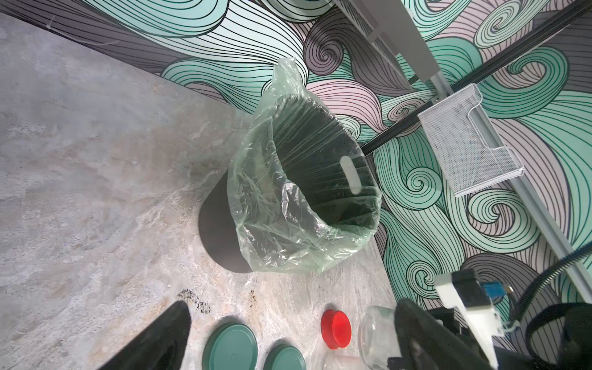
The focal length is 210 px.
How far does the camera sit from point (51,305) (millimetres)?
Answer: approximately 236 mm
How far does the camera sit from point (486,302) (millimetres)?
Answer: approximately 226 mm
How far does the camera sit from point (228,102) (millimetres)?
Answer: approximately 575 mm
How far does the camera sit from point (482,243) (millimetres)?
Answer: approximately 610 mm
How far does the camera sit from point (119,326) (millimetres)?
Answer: approximately 263 mm
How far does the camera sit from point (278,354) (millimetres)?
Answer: approximately 365 mm
